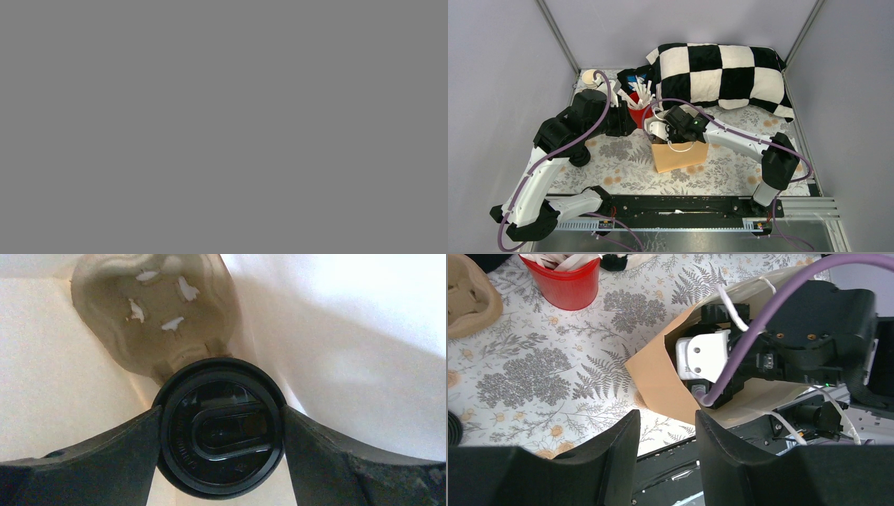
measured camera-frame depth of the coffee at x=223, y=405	14.4cm
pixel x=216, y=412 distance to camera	14.2cm
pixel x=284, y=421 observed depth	14.0cm
